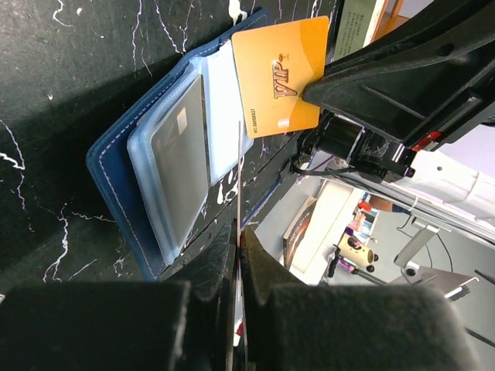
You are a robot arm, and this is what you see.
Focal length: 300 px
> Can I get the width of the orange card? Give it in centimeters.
Approximately 5.3 cm
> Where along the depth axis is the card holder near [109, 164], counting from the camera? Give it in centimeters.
Approximately 11.0 cm
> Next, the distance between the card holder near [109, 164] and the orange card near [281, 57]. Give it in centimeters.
Approximately 12.0 cm
